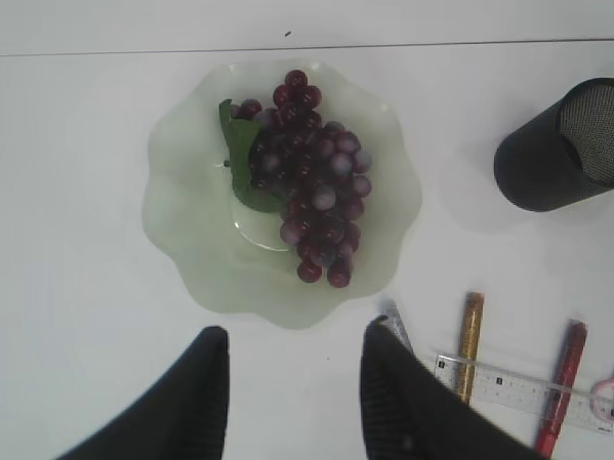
Check the distance from my fingertips to the grape near (x=312, y=184). Report lengths in centimeters.
roughly 26.5 cm

The plate near (x=189, y=236): left or right of the hand?
left

Forward distance along the gripper's pointing direction, fingertips to the plate near (x=189, y=236)? Report lengths in centimeters.
roughly 27.8 cm

